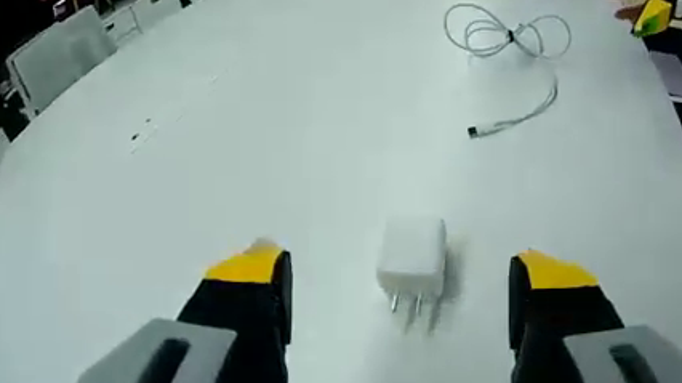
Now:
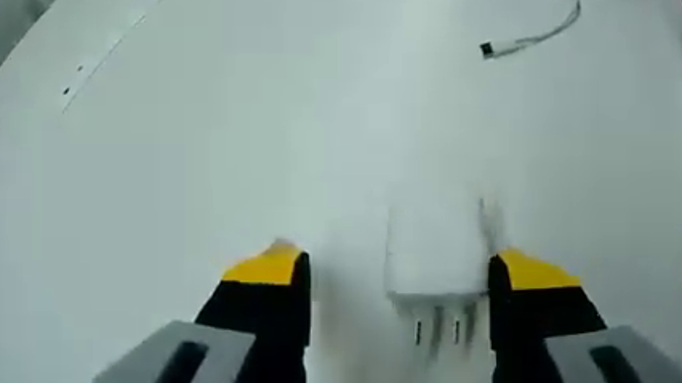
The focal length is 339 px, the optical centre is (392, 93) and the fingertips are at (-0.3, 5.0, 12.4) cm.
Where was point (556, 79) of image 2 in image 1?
[526, 151]
